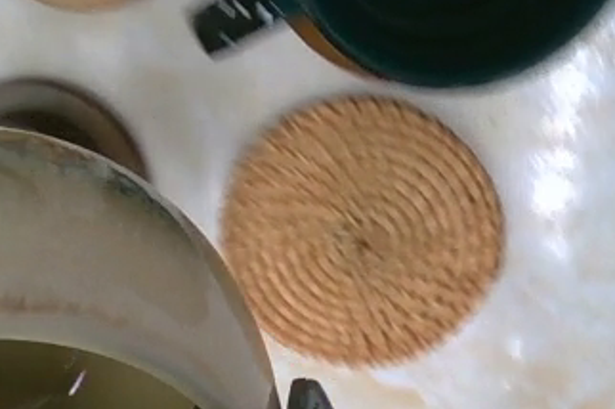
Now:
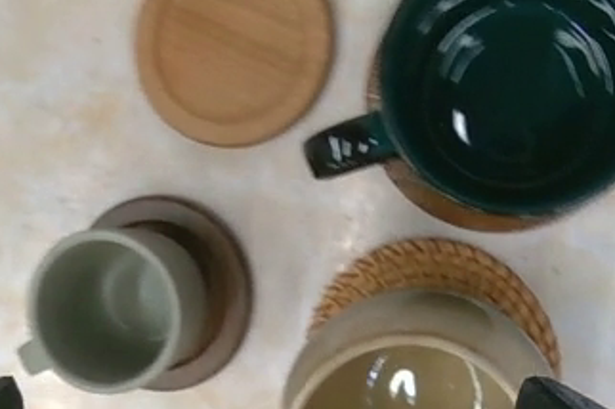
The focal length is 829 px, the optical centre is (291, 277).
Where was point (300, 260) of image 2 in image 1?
[200, 137]
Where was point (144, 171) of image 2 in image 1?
out of view
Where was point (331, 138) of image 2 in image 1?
[223, 5]
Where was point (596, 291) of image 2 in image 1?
[539, 138]
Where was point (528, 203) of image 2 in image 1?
[475, 68]
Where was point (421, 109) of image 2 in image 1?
out of view
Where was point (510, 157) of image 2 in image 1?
out of view
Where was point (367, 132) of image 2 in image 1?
out of view
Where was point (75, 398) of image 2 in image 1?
out of view
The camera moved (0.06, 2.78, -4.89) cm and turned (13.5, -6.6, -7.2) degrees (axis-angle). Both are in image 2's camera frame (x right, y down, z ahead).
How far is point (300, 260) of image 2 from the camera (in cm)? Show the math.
Match in image 1: (200, 137)
Lens distortion: small
Without the rotation = (200, 137) rotated by (-13.5, 6.6, 7.2) degrees = (302, 330)
Shift in y = 330 - 260 = 70 px
Pixels from centre = 330 - 277 = 53 px
Depth = (focal length * move down - pixels from centre * move ahead) / shift = (829 * 2.78 - 53 * (-4.89)) / 70 = (2304.62 - (-259.17)) / 70 = 2563.79 / 70 = 36.6 cm
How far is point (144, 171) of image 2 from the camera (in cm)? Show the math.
Match in image 1: out of view, so can't triangulate
Estimated depth: about 38.2 cm
